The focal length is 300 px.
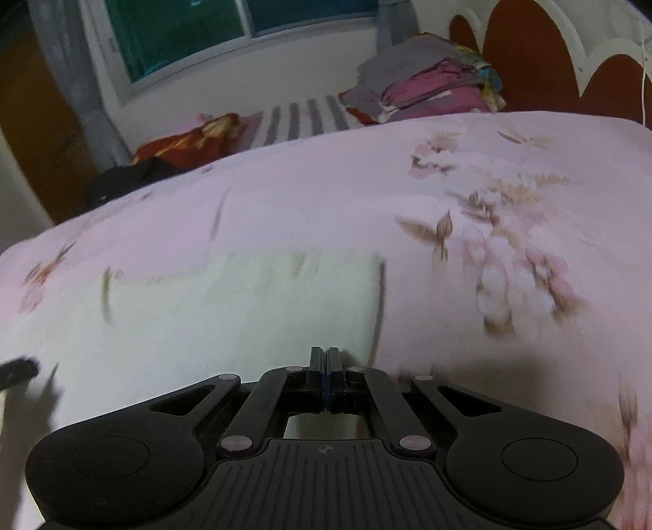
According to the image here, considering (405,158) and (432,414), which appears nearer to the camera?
(432,414)

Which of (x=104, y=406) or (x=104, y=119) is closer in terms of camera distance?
(x=104, y=406)

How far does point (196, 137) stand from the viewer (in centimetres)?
107.1

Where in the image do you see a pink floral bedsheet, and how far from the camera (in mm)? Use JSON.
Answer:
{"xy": [509, 183], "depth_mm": 250}

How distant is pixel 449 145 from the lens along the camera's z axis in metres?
0.314

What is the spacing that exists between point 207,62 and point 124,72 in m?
0.550

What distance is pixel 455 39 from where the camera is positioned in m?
1.101

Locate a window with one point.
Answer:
[228,29]

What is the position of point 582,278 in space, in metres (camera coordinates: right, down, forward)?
(0.189, -0.004, 0.166)

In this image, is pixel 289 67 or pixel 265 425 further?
pixel 289 67

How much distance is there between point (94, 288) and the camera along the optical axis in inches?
10.39

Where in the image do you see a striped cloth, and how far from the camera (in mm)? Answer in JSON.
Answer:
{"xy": [301, 118], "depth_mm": 1249}

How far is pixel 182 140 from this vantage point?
3.724 ft

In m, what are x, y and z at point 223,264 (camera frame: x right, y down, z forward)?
(-0.086, -0.016, 0.243)

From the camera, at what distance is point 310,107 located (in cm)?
134.7

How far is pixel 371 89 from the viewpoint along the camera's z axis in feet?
3.647

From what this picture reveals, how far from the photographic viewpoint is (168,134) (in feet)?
4.903

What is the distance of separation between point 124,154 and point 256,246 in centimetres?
187.6

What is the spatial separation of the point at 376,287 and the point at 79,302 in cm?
31.2

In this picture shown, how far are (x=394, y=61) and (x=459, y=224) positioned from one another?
1.258 meters

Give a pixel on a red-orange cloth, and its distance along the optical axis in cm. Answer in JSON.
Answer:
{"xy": [191, 136], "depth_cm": 112.1}
